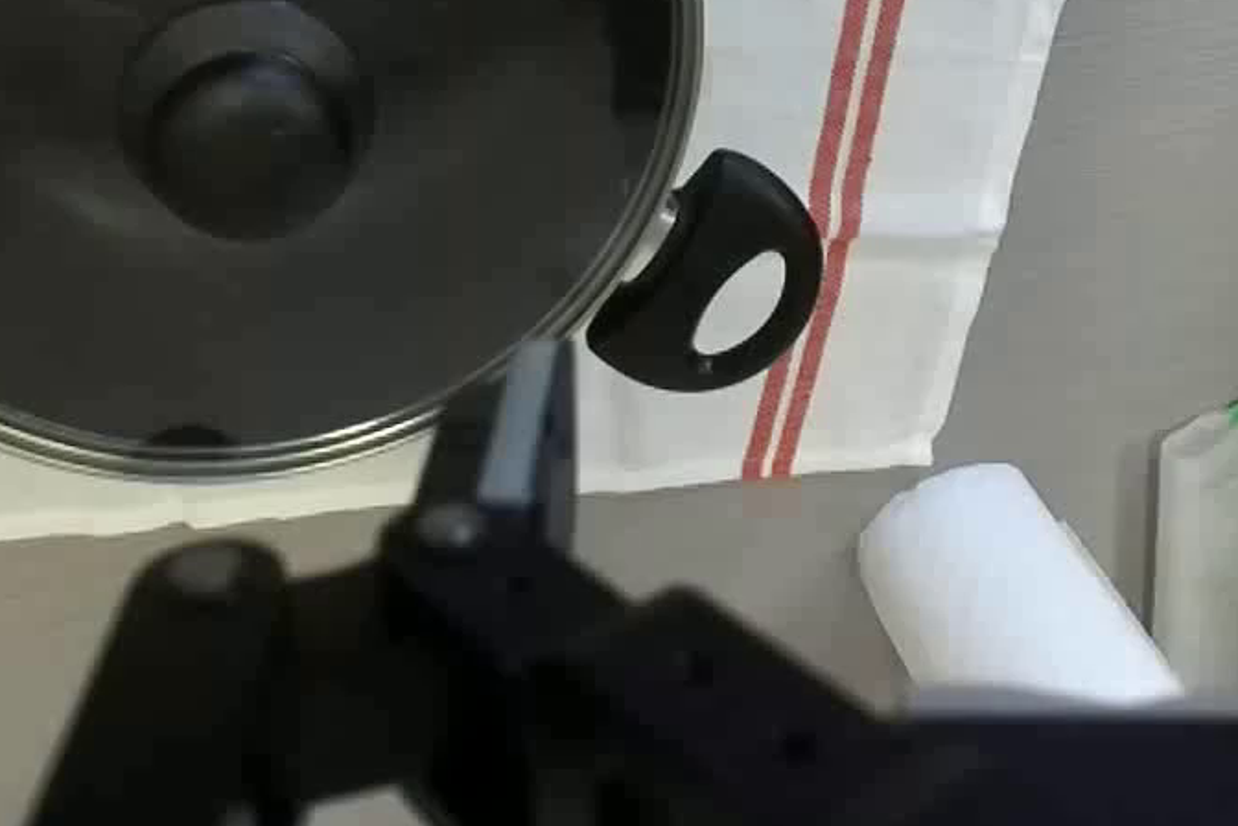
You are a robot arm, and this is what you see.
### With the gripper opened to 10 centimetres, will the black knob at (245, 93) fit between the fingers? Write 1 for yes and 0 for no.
1

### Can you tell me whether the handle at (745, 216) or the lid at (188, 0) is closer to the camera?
the lid

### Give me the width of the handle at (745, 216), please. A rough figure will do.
5 centimetres

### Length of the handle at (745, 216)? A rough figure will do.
7 centimetres

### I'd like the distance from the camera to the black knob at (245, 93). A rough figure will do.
30 centimetres

